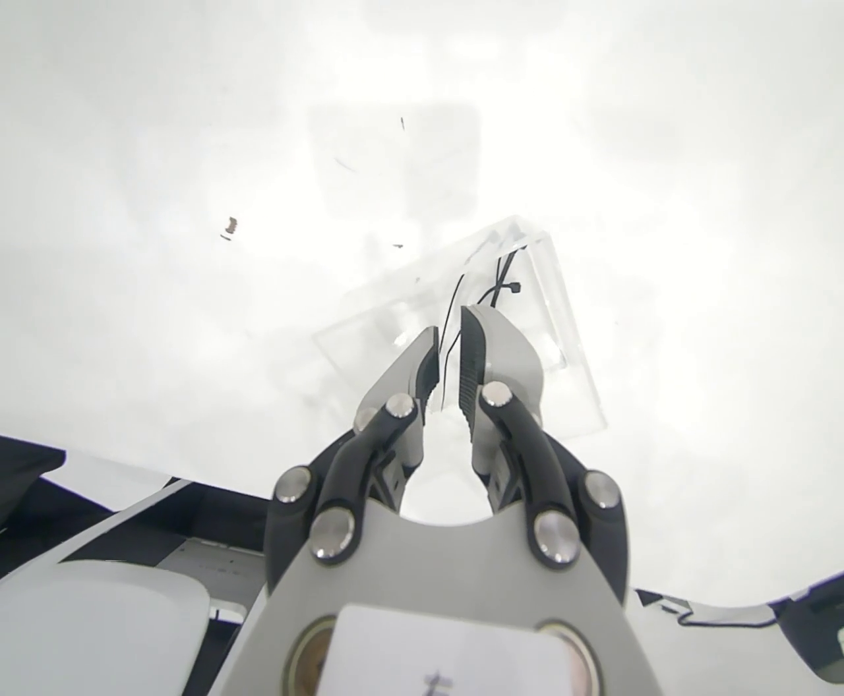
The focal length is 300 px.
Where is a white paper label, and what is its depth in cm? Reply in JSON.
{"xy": [382, 651], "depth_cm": 4.2}
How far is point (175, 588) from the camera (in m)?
0.240
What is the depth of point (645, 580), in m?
0.264
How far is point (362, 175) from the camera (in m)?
0.123
